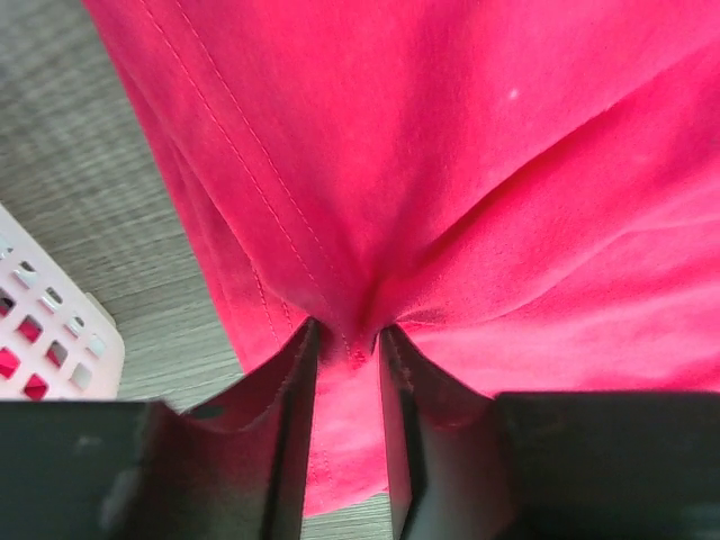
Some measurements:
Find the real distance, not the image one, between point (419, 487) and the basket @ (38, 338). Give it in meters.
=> 0.117m.
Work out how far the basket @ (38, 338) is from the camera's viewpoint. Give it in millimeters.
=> 124mm.
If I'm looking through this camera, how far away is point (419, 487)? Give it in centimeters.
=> 6.6cm.
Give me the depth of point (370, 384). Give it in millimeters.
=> 176mm.
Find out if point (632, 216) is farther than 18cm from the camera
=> No.
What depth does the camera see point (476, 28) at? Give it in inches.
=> 3.7in.
